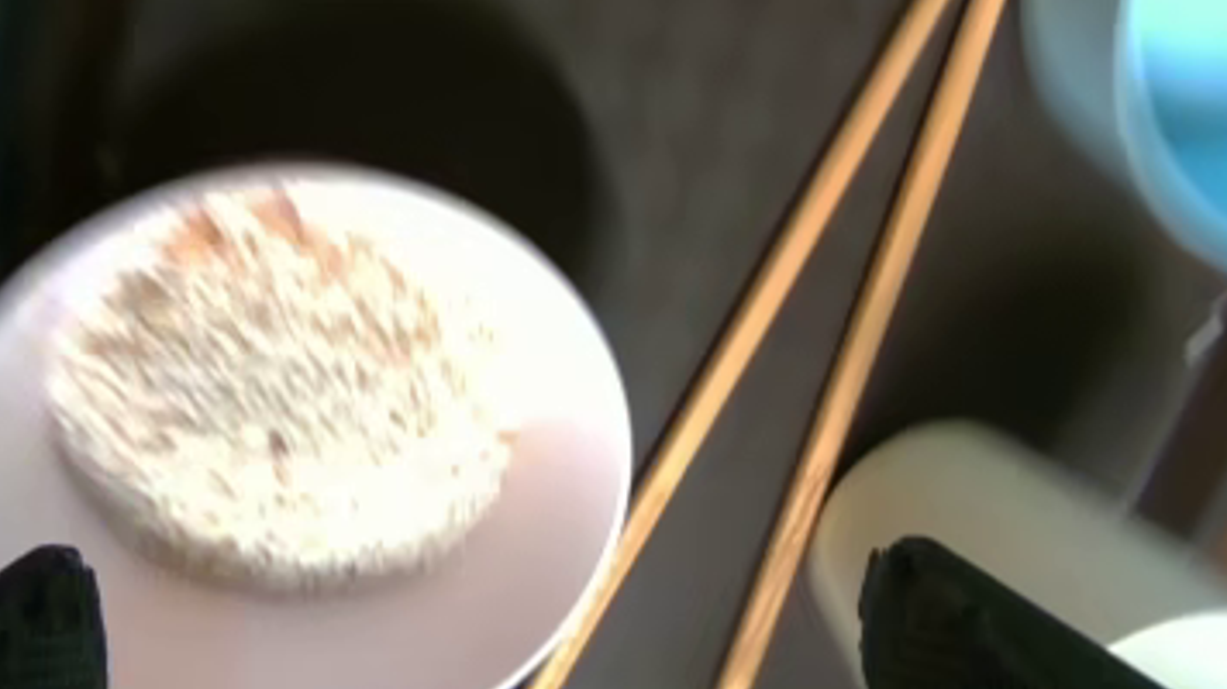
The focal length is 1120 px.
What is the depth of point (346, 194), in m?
0.225
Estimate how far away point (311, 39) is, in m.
0.218
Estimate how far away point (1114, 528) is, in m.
0.230
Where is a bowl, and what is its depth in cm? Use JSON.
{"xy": [270, 683], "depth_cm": 22.6}
